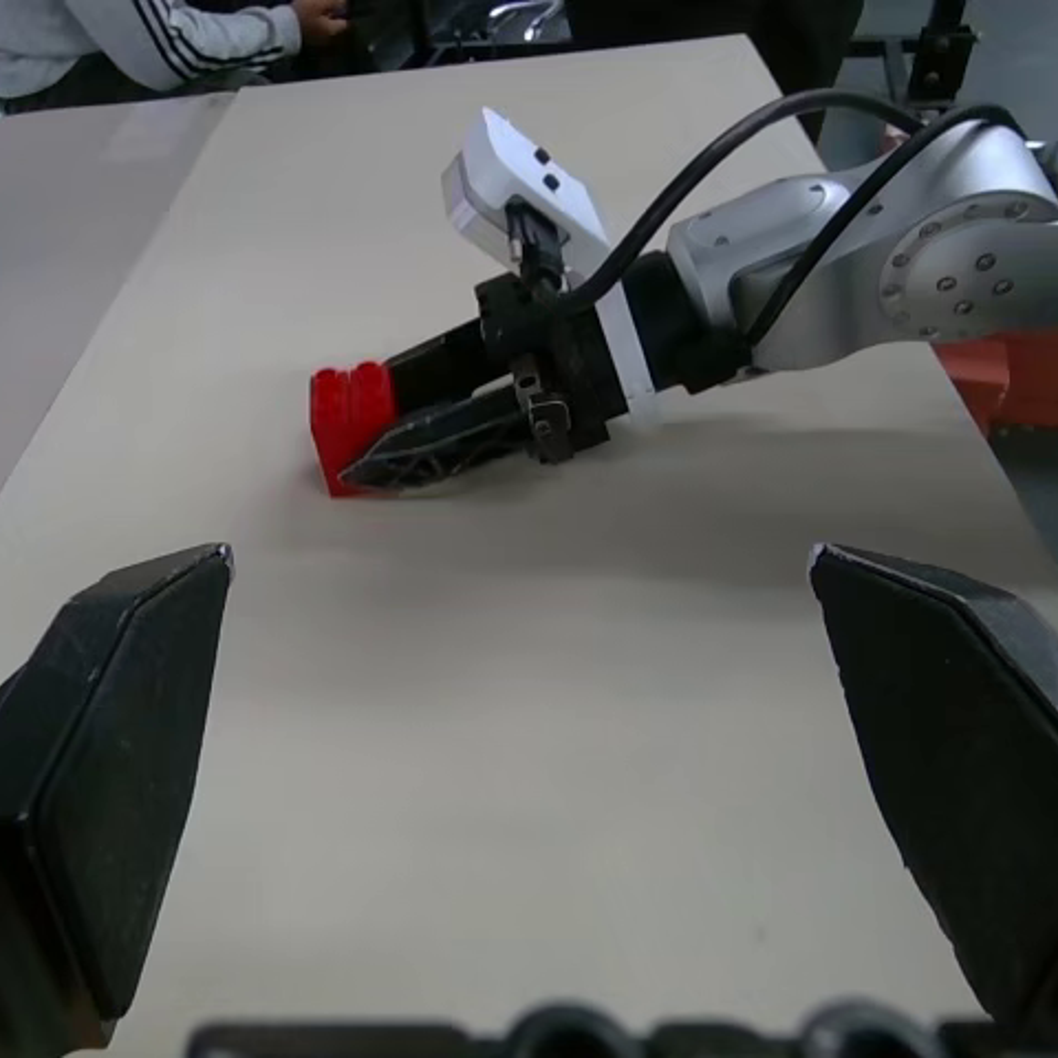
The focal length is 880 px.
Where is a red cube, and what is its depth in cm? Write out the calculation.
Pixel: (351, 419)
Edge pixels: (311, 435), (390, 424)
Apparent size = √((390 − 311)² + (435 − 424)²) = 80 px
Real size ≈ 2.8 cm
Depth = focal length × real size / apparent size = 880 × 2.8 / 80 = 30.8 cm
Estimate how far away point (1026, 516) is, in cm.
28.3
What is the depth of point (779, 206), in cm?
27.8
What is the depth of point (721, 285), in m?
0.279
